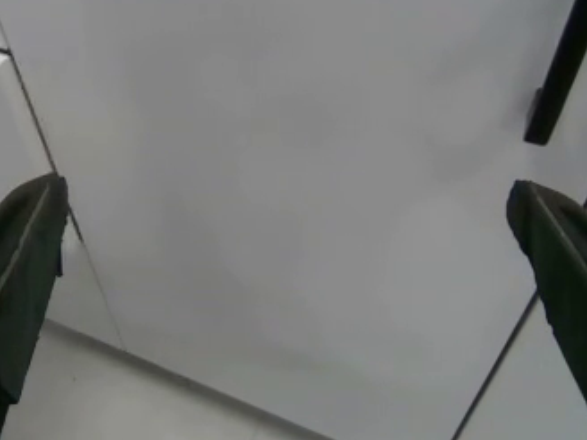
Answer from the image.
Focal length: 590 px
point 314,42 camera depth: 32.4 centimetres
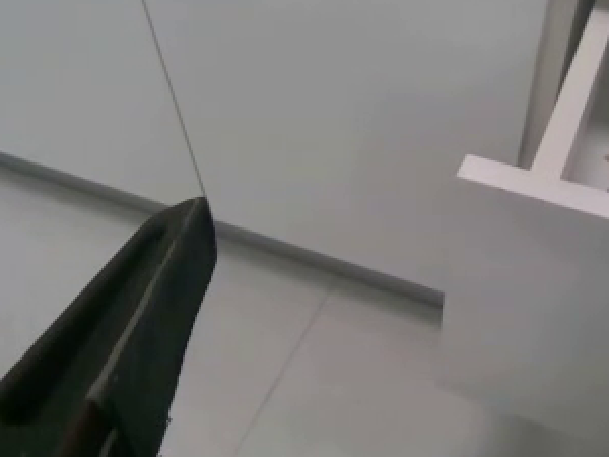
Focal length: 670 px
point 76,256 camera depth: 104.2 centimetres
